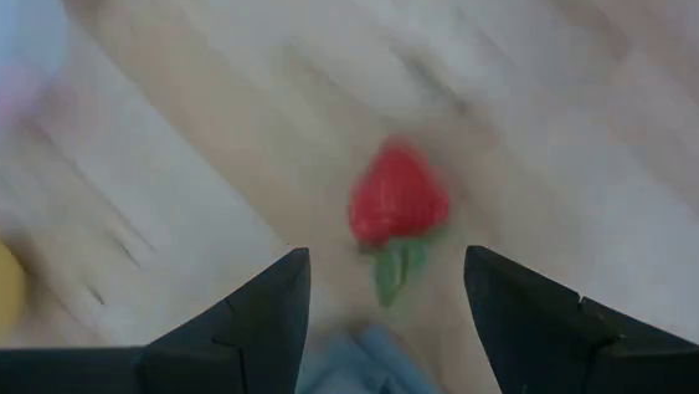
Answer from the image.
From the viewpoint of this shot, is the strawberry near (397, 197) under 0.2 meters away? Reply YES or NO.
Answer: YES.
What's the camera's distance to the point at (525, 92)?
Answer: 0.135 meters.
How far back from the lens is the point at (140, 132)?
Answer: 0.162 meters.
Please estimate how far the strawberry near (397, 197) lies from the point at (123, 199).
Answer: 0.118 meters.
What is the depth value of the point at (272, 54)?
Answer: 0.148 meters.
